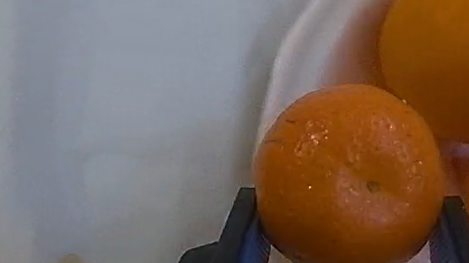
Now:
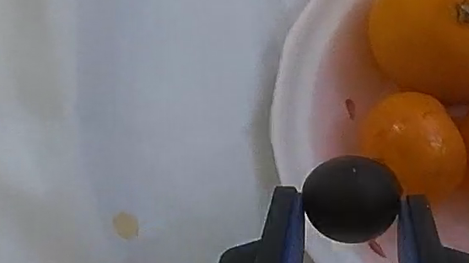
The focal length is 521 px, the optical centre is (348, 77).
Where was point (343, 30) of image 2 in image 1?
[350, 37]
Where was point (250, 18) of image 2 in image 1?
[235, 9]
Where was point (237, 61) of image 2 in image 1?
[215, 64]
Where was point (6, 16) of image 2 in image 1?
out of view
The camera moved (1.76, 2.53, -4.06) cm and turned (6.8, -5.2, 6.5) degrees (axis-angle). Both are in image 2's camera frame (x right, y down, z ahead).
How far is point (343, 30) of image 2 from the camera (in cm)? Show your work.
In image 1: (350, 37)
Lens distortion: small
With the camera's turn undone = (350, 37) rotated by (-6.8, 5.2, -6.5) degrees = (396, 96)
Disparity in y = 96 − 30 = 66 px
Pixels from centre = 96 − 77 = 19 px
Depth = (focal length × move down − pixels from centre × move ahead) ÷ disparity = (521 × 2.53 − 19 × (-4.06)) ÷ 66 = (1318.13 − (-77.14)) ÷ 66 = 1395.27 ÷ 66 = 21.1 cm
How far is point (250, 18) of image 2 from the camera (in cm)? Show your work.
In image 1: (235, 9)
Lens distortion: small
With the camera's turn undone = (235, 9) rotated by (-6.8, 5.2, -6.5) degrees = (281, 82)
Disparity in y = 82 − 18 = 64 px
Pixels from centre = 82 − 77 = 5 px
Depth = (focal length × move down − pixels from centre × move ahead) ÷ disparity = (521 × 2.53 − 5 × (-4.06)) ÷ 64 = (1318.13 − (-20.3)) ÷ 64 = 1338.43 ÷ 64 = 20.9 cm
